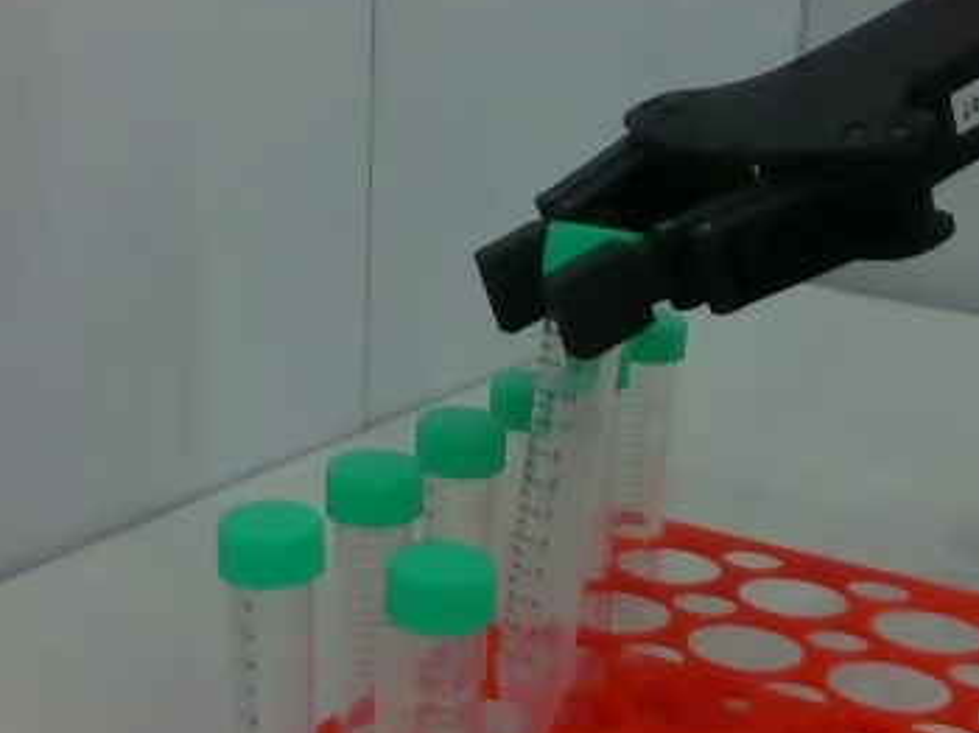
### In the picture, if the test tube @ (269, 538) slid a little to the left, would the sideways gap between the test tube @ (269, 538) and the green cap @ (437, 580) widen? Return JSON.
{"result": "yes"}

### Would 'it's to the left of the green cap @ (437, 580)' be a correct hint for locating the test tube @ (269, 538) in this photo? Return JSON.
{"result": "yes"}

